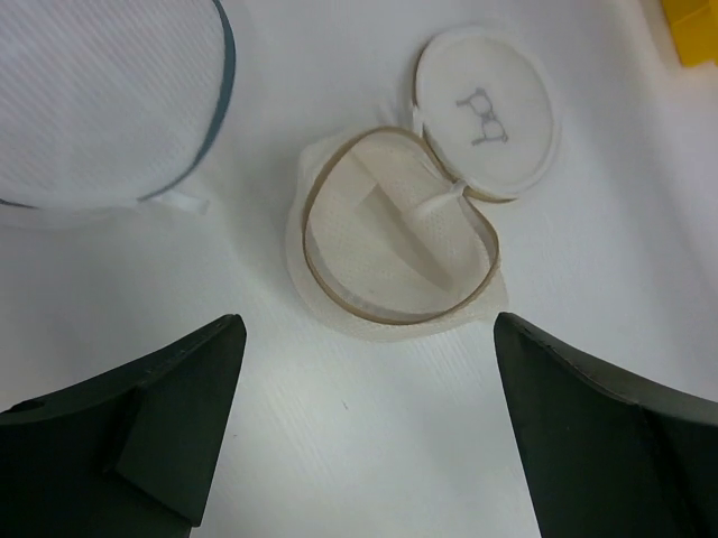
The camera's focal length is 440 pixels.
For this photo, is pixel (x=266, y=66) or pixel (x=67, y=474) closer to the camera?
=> pixel (x=67, y=474)
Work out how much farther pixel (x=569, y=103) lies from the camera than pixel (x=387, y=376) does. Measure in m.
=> 0.074 m
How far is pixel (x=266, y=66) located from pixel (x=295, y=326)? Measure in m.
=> 0.205 m
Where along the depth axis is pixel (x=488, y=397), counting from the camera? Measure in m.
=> 0.394 m
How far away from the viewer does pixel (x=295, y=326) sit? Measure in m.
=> 0.341 m
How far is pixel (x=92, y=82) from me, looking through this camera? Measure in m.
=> 0.202 m
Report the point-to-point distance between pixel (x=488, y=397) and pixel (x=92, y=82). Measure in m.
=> 0.367 m
